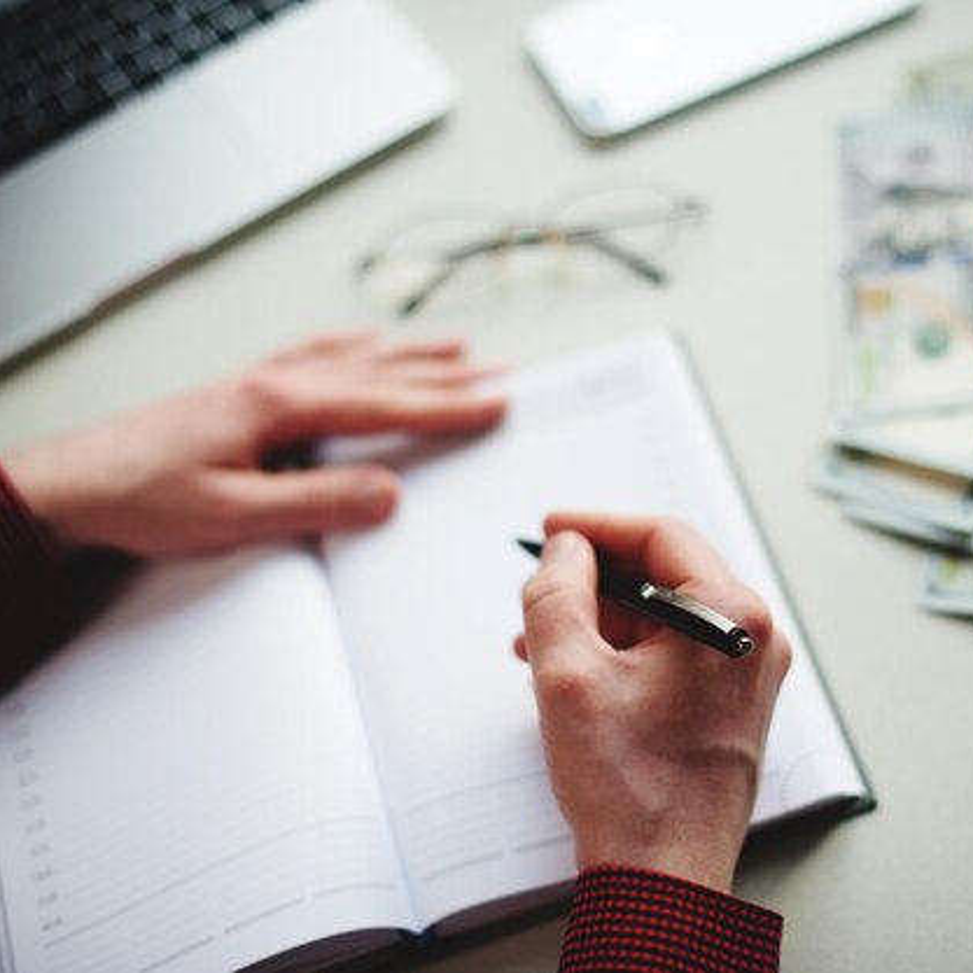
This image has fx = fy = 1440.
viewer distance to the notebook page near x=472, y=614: 19.6 inches
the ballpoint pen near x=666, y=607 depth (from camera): 16.7 inches
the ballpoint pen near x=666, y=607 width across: 0.4 inches
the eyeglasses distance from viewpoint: 23.6 inches
